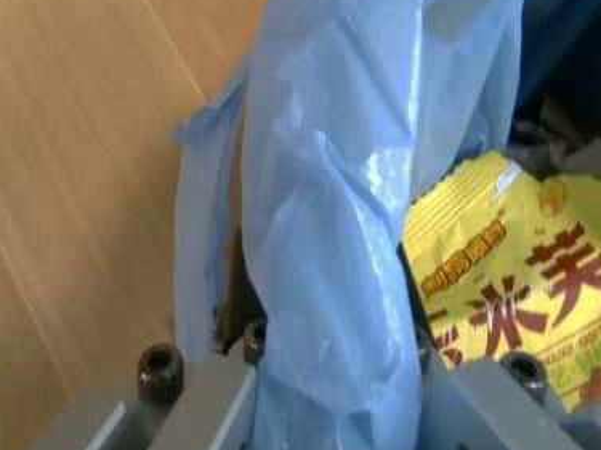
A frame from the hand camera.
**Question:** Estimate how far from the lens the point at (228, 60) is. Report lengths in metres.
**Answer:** 0.36

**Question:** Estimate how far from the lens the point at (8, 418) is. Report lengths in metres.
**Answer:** 0.28

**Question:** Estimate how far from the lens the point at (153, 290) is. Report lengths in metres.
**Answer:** 0.31

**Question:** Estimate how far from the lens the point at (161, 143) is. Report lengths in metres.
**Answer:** 0.34

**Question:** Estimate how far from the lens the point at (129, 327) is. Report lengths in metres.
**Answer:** 0.31

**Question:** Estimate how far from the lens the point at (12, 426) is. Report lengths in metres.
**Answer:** 0.28

